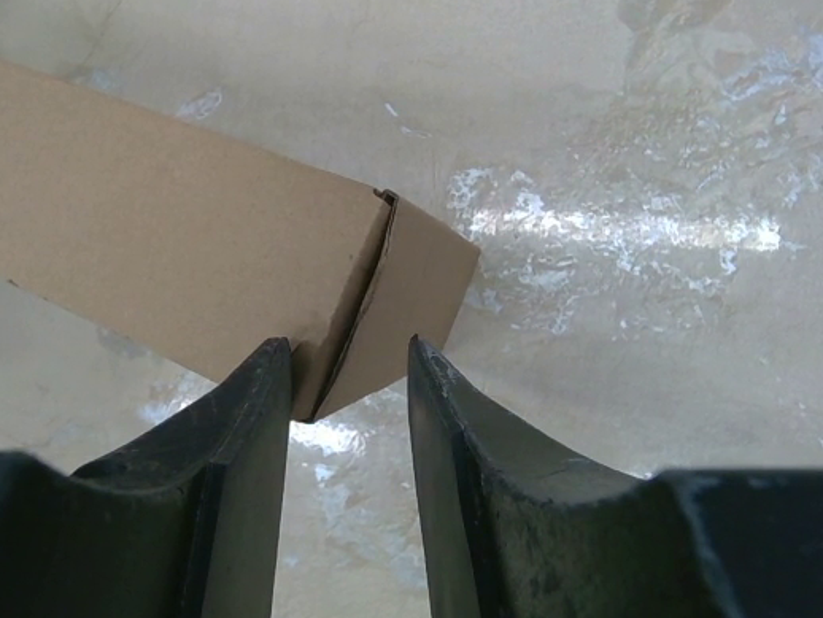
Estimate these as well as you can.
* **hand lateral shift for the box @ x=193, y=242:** 41 mm left
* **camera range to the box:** 161 mm
